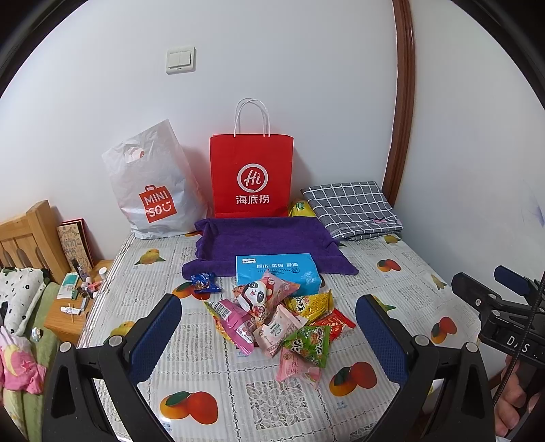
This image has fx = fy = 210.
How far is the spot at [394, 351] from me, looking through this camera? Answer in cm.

6 cm

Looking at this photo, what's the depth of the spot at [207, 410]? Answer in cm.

20 cm

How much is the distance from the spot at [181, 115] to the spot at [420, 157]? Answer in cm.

84 cm

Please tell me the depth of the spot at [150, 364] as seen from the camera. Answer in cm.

7 cm

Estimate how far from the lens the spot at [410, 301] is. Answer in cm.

38 cm

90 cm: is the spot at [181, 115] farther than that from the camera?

nope

